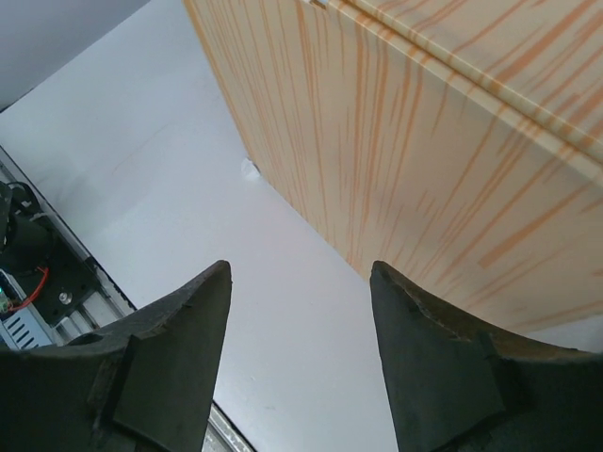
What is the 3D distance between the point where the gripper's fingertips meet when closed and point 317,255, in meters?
0.275

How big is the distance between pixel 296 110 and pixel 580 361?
0.699ft

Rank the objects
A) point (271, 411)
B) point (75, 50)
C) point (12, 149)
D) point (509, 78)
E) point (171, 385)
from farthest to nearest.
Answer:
point (75, 50)
point (12, 149)
point (271, 411)
point (509, 78)
point (171, 385)

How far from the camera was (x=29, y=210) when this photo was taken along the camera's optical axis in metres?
0.468

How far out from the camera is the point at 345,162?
226 mm

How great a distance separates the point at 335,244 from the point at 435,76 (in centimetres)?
28.2

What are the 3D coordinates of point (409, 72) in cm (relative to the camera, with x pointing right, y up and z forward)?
(3.6, 5.3, 12.7)

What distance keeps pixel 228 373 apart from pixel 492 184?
0.340 meters

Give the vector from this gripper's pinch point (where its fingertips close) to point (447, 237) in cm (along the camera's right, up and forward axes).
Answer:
(7.4, 1.1, 3.7)

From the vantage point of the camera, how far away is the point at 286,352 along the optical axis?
38.9 centimetres

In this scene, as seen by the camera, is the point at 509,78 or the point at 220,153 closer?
the point at 509,78

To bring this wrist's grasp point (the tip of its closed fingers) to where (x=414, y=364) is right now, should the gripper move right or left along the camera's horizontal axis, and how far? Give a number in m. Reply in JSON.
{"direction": "right", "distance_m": 0.030}

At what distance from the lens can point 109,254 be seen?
45.1cm

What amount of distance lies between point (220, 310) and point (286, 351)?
0.923 feet

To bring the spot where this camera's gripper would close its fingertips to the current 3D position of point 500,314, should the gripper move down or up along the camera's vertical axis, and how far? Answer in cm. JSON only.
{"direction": "down", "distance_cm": 3.1}

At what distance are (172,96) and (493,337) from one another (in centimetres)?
55.3

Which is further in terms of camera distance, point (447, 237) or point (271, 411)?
point (271, 411)

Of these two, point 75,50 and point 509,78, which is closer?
point 509,78

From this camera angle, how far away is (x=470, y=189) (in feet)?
0.476

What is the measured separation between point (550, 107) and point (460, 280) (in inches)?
4.87

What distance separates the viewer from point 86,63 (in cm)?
57.6

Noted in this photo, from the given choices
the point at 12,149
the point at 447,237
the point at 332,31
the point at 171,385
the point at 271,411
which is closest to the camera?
the point at 171,385

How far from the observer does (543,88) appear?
0.349 ft

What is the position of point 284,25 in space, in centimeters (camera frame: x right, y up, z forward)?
(-1.0, 9.5, 17.3)

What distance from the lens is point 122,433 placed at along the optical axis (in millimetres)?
64

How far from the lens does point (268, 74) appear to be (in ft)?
0.750

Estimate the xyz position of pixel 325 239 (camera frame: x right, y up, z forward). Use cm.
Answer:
(2.4, -1.6, 41.6)
